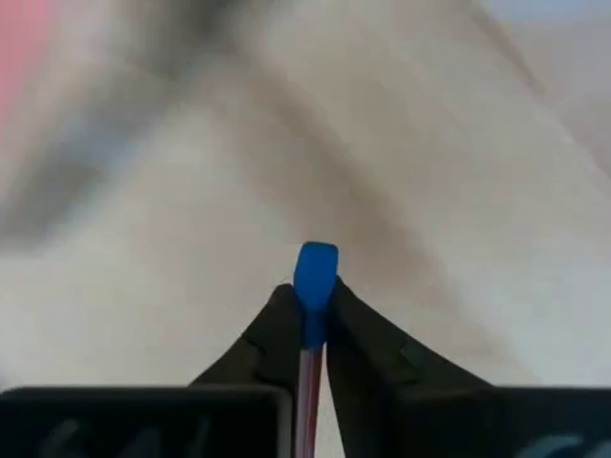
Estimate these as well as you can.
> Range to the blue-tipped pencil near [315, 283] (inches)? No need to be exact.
Somewhere near 4 in.
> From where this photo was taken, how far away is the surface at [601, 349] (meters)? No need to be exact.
About 0.13 m from the camera.
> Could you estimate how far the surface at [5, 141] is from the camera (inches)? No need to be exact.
Its depth is about 5 in.
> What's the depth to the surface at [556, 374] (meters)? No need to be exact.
Its depth is about 0.14 m.
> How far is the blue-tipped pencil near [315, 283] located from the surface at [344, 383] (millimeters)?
About 24 mm.
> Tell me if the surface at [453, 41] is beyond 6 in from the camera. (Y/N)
N
